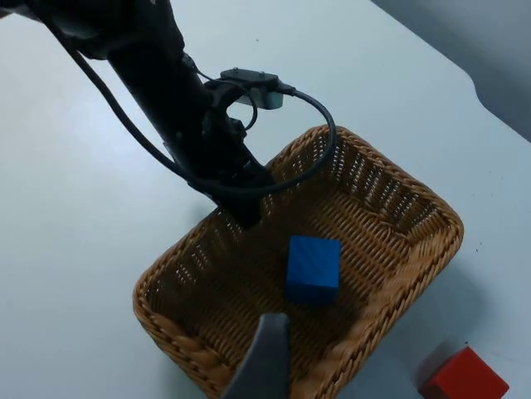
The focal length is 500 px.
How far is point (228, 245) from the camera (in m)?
0.54
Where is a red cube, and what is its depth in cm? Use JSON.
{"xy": [465, 377], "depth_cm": 45.0}
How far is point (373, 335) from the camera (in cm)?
43.8
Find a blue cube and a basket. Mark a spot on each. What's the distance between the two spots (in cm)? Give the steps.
Blue cube: pixel (312, 278), depth ~ 47.3 cm
Basket: pixel (203, 295), depth ~ 51.9 cm
Difference in the image plane ~ 11.0 cm
Depth difference = 51.9 - 47.3 = 4.6 cm
Total distance = sqrt(difference in the image plane**2 + depth difference**2) = sqrt(11.0**2 + 4.6**2) = 11.9 cm
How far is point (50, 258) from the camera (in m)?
0.54
